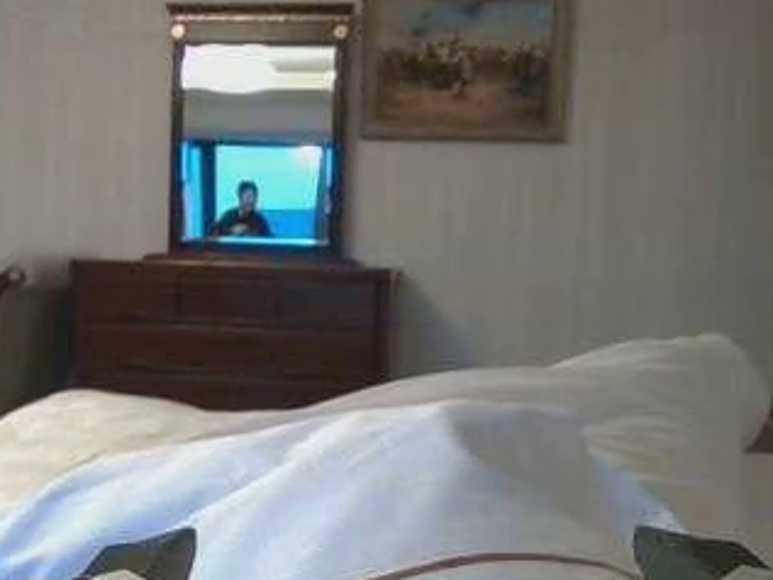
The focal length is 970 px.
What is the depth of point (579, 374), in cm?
105.6
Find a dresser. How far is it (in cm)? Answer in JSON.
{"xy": [218, 332], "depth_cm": 331.6}
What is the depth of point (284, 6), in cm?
360.3
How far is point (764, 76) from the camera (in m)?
3.515
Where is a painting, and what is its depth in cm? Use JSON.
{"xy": [466, 57], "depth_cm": 361.5}
